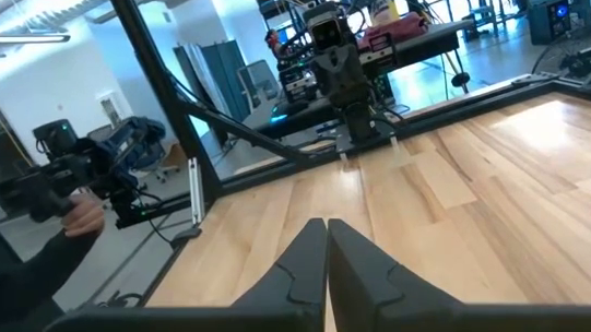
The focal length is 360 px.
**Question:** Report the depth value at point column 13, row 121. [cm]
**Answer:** 473.5 centimetres

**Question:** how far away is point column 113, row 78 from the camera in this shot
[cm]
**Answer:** 489.4 centimetres

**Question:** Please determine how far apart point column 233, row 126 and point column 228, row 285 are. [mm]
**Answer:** 394 millimetres

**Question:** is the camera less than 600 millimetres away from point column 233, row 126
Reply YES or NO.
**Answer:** NO

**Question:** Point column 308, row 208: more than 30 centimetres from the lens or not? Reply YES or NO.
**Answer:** YES

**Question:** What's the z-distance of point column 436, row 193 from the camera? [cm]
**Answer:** 48.5 centimetres

